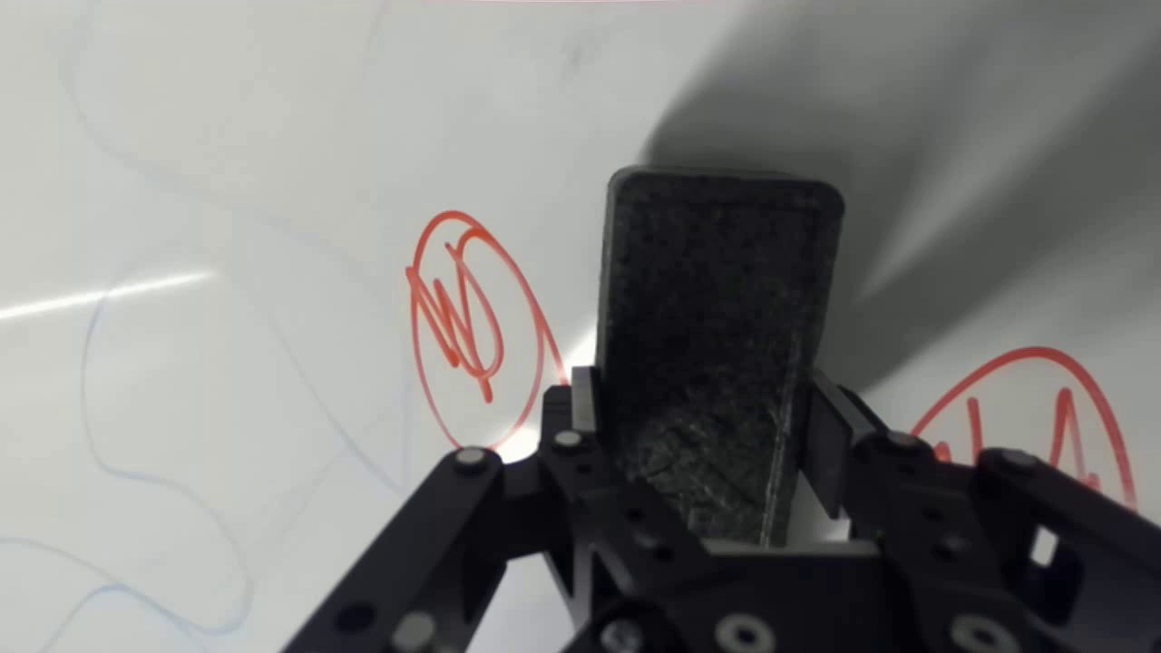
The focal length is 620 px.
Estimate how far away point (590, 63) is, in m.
0.165
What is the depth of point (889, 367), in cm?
16.6
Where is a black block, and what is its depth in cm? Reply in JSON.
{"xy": [714, 298], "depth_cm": 14.2}
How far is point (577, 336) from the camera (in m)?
0.186
